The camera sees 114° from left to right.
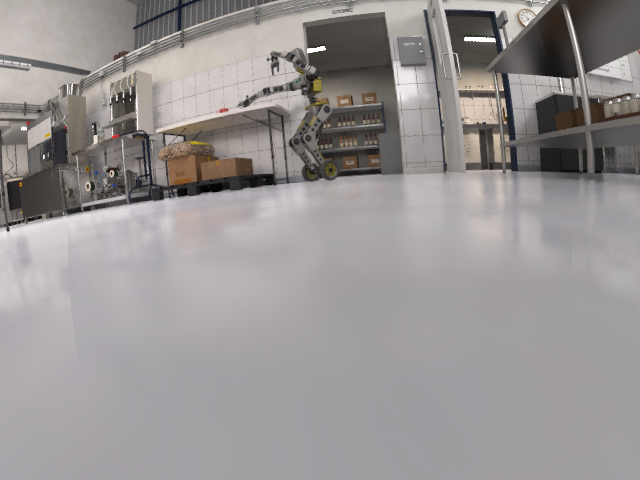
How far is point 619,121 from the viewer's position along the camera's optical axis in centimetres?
78.3

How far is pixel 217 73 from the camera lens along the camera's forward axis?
3.769 meters

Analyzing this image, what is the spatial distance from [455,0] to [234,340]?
14.683 feet

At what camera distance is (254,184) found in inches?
131.63

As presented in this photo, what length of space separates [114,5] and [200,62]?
621.6 cm

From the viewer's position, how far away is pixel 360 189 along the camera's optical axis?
40.04 inches

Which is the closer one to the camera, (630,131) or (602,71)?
(630,131)

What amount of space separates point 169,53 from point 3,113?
387.0 centimetres

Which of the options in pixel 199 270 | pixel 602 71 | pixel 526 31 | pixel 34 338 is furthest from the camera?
pixel 602 71

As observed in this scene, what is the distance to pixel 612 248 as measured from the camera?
153 mm

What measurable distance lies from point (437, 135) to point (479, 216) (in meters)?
3.509

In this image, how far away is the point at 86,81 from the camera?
4193 mm

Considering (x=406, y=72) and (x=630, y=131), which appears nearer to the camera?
(x=630, y=131)

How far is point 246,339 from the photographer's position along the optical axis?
0.107 metres

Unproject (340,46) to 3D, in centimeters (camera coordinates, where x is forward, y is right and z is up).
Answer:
(495.2, 36.1, 341.2)

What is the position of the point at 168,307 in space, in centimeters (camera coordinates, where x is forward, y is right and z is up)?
(14.1, -7.3, -3.2)

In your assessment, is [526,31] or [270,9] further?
[270,9]

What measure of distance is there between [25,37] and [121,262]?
26.708 feet

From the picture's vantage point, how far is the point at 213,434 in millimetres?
61

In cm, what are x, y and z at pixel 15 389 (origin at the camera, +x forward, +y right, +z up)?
(6.5, -10.3, -5.0)

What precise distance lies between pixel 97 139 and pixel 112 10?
232.34 inches

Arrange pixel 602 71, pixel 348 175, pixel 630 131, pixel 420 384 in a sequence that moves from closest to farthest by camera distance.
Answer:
pixel 420 384 → pixel 630 131 → pixel 602 71 → pixel 348 175

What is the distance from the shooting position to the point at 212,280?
180mm
